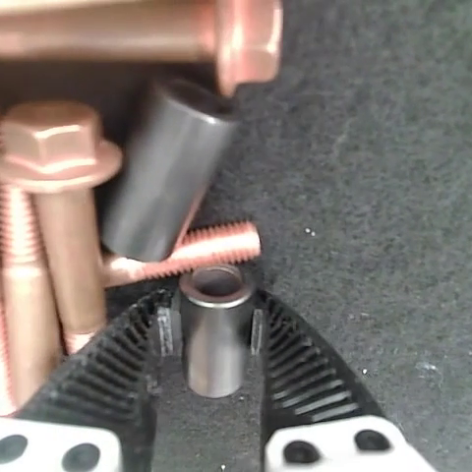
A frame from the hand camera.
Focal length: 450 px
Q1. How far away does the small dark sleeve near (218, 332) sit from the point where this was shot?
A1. 4.7 inches.

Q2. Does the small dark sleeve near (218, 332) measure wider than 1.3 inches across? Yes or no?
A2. No.

